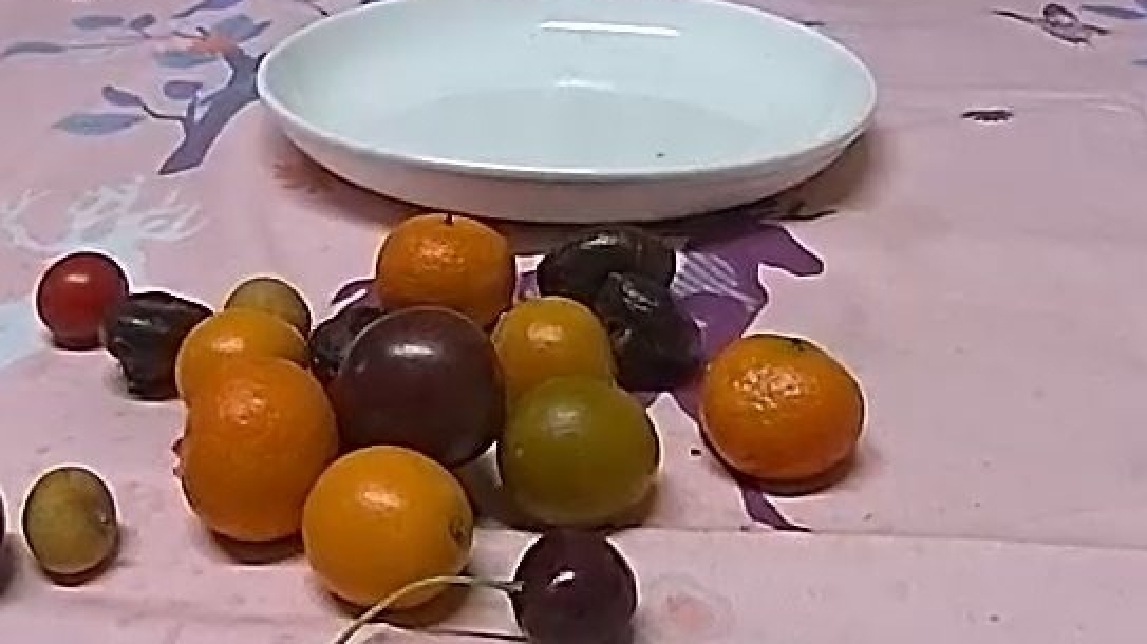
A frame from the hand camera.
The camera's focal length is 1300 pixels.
Tell me the width of the orange seen at (776,400) in the real world. Use a full sentence.
The true width of the orange seen at (776,400) is 4.3 cm.
What's the distance between the dark brown fruit seen at (412,381) and the white plate seen at (518,104)? Use a full sentence.
The Euclidean distance from the dark brown fruit seen at (412,381) to the white plate seen at (518,104) measures 30.0 cm.
Which is the more distant of the white plate seen at (518,104) and the orange seen at (776,400)? Use a full sentence.
Comparing the orange seen at (776,400) and the white plate seen at (518,104), the more distant object is the white plate.
